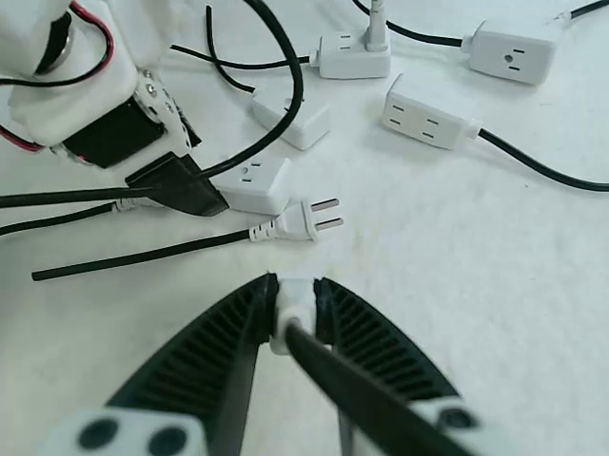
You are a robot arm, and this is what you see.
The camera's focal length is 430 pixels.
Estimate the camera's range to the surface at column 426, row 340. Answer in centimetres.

Approx. 19.9 centimetres

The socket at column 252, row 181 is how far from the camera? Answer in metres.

Approx. 0.227 metres

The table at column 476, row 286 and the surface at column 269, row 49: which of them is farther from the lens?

The surface at column 269, row 49

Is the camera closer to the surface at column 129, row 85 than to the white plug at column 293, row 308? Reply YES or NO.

NO

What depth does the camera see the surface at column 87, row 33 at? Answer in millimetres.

Approx. 148 millimetres

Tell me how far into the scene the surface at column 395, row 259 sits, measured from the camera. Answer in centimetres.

Approx. 22.1 centimetres

